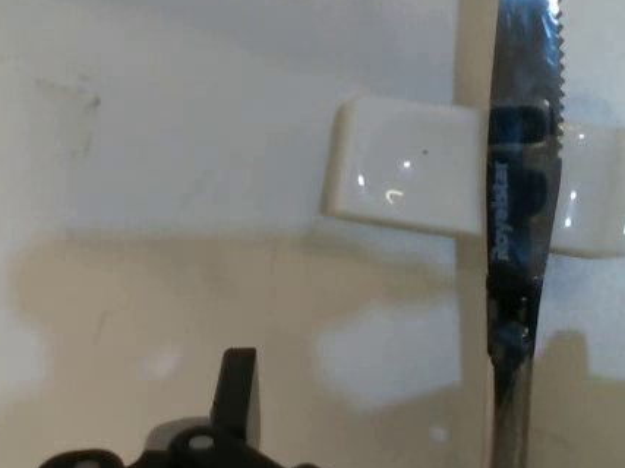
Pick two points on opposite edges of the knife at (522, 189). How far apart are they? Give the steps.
Physical size ≈ 1.7 cm
Opposite edges: (486, 188), (557, 190)
Apparent size = √((557 - 486)² + (190 - 188)²) = 71 px
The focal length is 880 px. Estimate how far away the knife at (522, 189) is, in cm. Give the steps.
Depth = focal length × physical size / apparent size = 880 × 1.7 / 71 = 21.1 cm
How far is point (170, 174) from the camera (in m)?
0.242
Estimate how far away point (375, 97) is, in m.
0.222
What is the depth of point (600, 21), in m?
0.230
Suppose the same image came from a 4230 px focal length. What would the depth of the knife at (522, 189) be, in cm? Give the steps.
Depth = focal length × physical size / apparent size = 4230 × 1.7 / 71 = 101.3 cm
